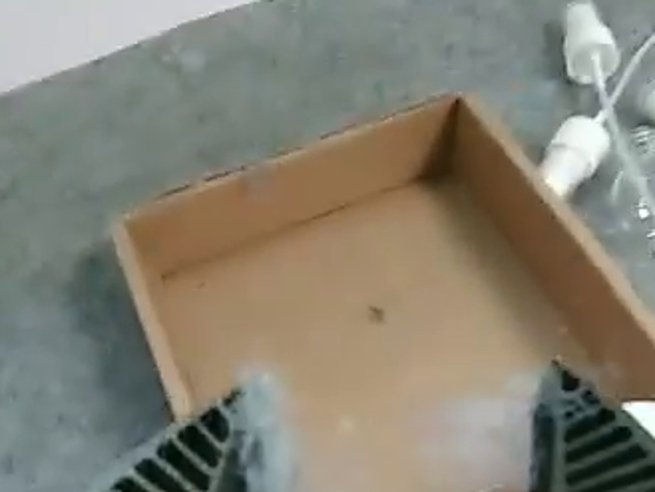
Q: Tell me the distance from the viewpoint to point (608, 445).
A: Around 11.0 centimeters.
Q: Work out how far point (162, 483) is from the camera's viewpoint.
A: Around 10.9 centimeters.
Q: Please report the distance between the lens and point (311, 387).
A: Around 32.3 centimeters.
